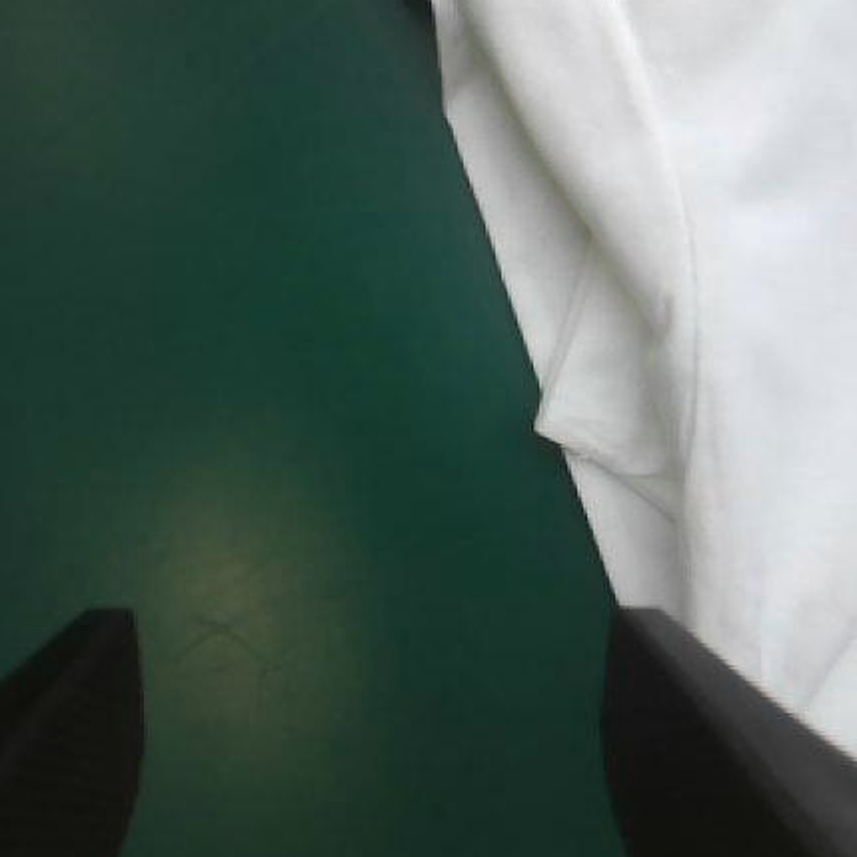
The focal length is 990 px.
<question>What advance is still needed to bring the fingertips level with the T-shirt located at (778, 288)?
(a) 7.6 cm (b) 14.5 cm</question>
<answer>b</answer>
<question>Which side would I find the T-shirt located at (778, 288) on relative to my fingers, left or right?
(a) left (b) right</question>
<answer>b</answer>
